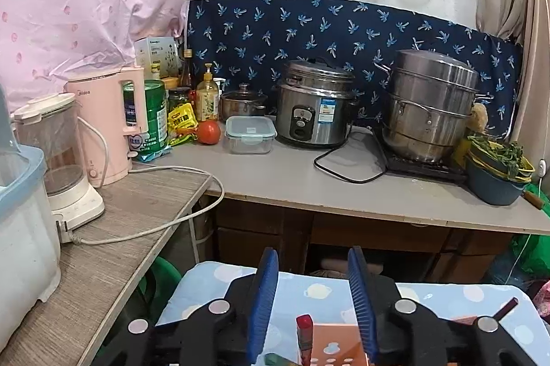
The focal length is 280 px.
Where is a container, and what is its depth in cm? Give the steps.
Pixel: (249, 134)
Edges: (225, 134), (276, 135)
Apparent size = √((276 − 225)² + (135 − 134)²) = 51 px
Physical size ≈ 14.3 cm
Depth = focal length × physical size / apparent size = 280 × 14.3 / 51 = 78.5 cm
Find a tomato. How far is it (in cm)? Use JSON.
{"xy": [209, 132], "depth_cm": 80.2}
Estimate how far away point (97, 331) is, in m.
0.22
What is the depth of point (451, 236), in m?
0.79
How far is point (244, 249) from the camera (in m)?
0.83
